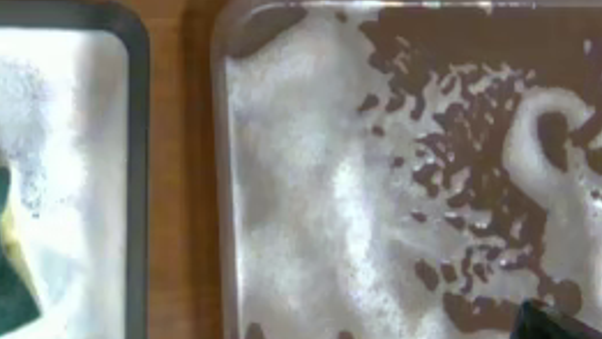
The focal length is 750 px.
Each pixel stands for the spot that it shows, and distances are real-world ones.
The point at (95, 19) and the point at (35, 337) are 7.1 inches apart.
Along the camera's viewing axis, the point at (365, 296) is 18.0 inches out.
Looking at the point at (550, 194) and the point at (77, 118), the one further back is the point at (550, 194).
